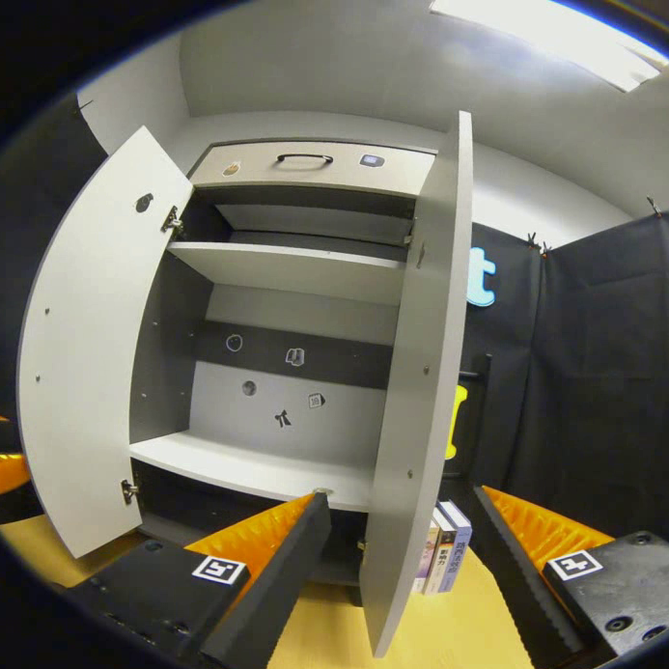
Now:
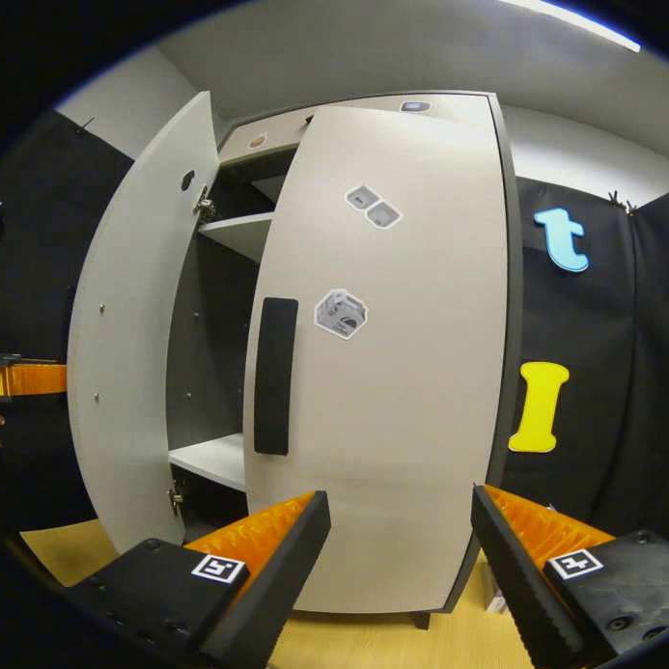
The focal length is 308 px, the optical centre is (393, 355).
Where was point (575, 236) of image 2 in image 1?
[487, 273]
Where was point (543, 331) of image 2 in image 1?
hidden
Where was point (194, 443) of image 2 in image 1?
[146, 439]
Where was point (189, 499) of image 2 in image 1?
[142, 490]
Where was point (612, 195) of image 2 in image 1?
[530, 236]
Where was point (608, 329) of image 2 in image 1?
[506, 356]
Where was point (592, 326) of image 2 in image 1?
[491, 353]
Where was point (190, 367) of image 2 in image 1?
[147, 370]
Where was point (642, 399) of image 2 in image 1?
[535, 417]
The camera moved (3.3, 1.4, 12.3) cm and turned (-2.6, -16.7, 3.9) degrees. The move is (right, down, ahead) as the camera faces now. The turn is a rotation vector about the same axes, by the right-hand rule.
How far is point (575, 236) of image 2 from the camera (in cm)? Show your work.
Match in image 1: (487, 273)
Lens distortion: too large to triangulate
Depth ~ 86.1 cm
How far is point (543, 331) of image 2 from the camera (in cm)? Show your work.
Match in image 1: hidden, so can't triangulate
Depth ~ 88.4 cm
